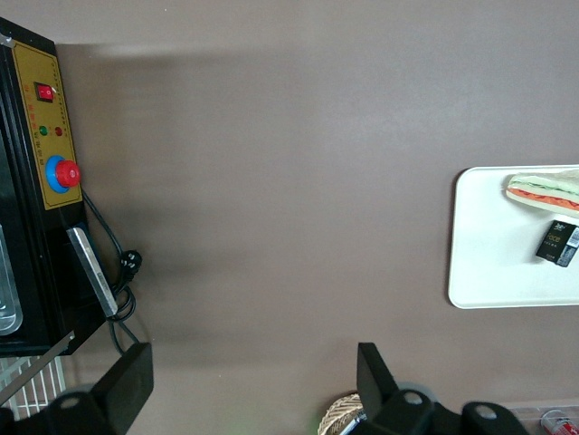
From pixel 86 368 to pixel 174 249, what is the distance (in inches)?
11.79

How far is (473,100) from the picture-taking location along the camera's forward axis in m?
0.567

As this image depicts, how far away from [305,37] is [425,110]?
22.5 centimetres

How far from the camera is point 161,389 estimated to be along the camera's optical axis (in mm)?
668

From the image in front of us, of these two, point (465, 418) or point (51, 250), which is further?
point (51, 250)

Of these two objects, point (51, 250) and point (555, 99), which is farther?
point (555, 99)

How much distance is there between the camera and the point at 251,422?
683mm

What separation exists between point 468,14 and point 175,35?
0.457m

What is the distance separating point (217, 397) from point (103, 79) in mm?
596

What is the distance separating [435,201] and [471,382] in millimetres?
368

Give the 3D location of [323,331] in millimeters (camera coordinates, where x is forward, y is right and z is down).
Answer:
(648, 58, 201)

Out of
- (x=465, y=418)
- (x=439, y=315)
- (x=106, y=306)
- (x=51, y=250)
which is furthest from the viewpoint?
(x=439, y=315)

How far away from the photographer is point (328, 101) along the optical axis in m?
0.566

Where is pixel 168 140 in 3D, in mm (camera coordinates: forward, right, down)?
(574, -202, -135)

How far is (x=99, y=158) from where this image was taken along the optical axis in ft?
1.890

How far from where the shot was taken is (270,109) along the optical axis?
1.862ft

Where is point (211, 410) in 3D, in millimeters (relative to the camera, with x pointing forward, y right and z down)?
(675, -156, 363)

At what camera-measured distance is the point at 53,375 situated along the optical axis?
0.655 m

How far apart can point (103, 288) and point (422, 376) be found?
0.592 meters

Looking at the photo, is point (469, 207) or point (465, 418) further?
point (469, 207)

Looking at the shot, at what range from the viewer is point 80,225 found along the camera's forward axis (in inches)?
22.54

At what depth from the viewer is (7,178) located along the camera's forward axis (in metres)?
0.437

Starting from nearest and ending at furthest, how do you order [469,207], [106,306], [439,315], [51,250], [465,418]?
1. [465,418]
2. [51,250]
3. [106,306]
4. [469,207]
5. [439,315]
